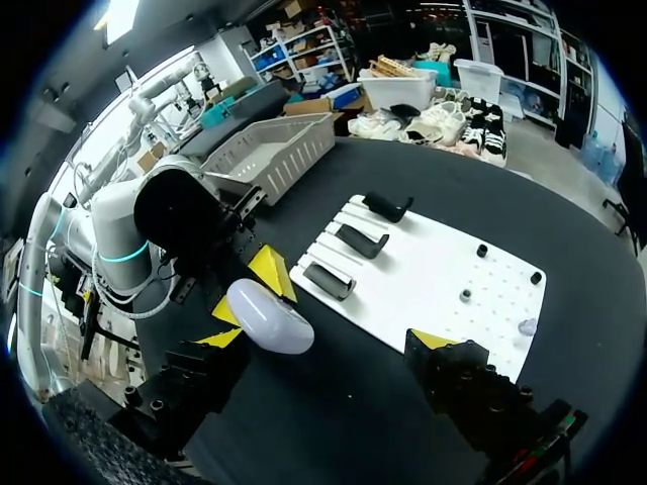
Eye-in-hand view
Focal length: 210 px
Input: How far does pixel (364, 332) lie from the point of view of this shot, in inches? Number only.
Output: 8
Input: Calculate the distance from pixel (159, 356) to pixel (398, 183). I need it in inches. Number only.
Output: 22
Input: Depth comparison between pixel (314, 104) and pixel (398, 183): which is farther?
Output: pixel (314, 104)
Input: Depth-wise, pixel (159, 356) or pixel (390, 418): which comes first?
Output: pixel (390, 418)
